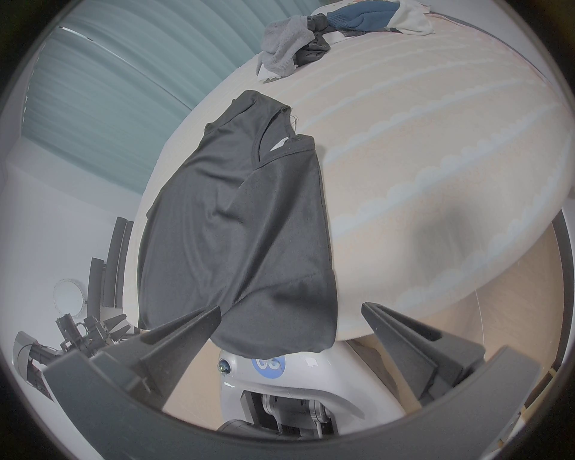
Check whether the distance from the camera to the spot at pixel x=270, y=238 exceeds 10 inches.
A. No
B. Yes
A.
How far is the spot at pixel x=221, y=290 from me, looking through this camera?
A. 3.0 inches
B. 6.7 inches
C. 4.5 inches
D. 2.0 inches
B.
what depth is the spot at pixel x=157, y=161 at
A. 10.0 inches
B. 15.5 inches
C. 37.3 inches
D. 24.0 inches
C.
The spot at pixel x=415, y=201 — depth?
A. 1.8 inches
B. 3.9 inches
B.
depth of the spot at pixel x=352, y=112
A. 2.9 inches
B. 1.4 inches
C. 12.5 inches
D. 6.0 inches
D.
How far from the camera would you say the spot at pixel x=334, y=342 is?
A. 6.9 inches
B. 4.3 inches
B.
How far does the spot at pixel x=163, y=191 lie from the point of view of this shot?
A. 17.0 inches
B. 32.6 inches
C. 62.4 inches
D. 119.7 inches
A.
